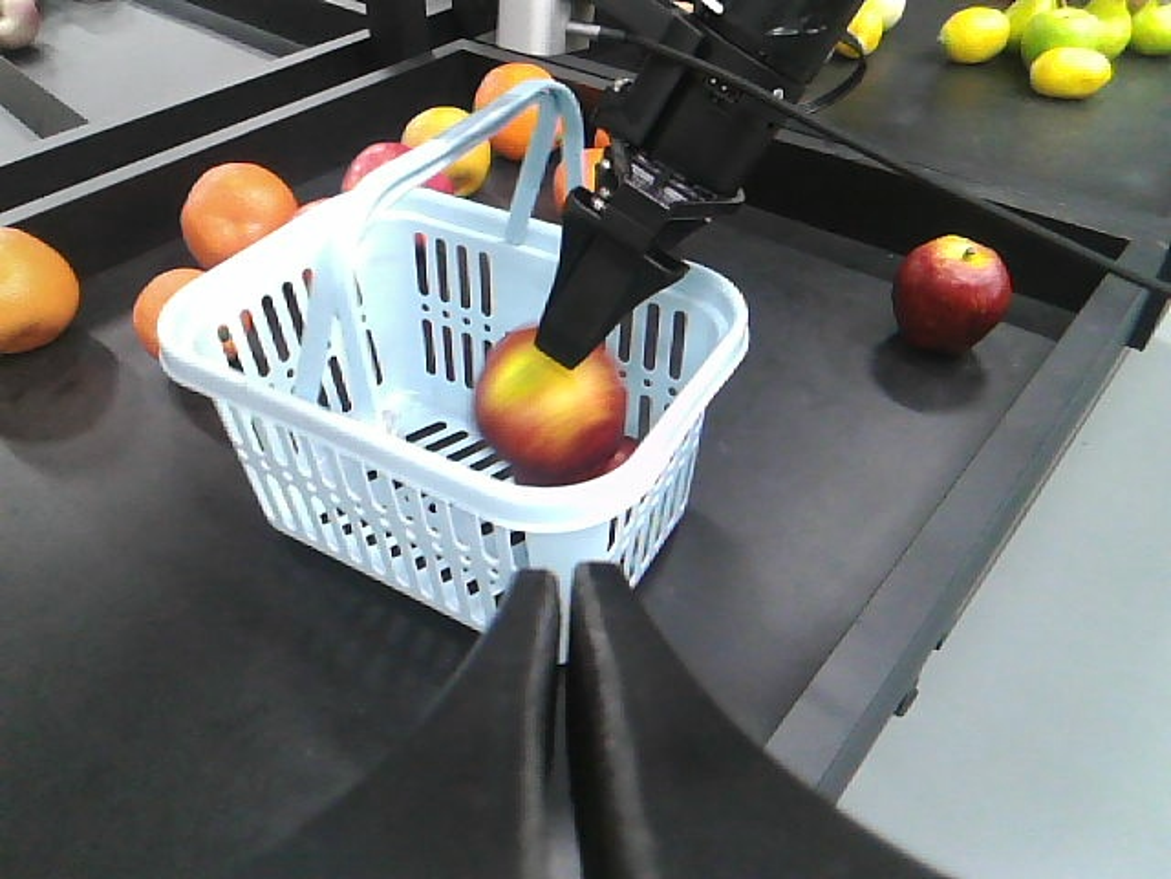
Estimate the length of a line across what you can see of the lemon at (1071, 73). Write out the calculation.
True size ≈ 5.2 cm
Opposite edges: (1071, 48), (1071, 97)
Size in pixels = 97 − 48 = 49 px
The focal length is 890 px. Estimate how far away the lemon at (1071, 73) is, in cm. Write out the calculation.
Distance from the camera = focal length × true size ÷ size in pixels = 890 × 5.2 ÷ 49 = 94.4 cm
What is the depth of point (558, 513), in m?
0.36
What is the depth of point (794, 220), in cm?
82.0
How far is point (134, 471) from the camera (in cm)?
59.3
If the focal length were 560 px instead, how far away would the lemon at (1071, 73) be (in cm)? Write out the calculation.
Distance from the camera = focal length × true size ÷ size in pixels = 560 × 5.2 ÷ 49 = 59.4 cm
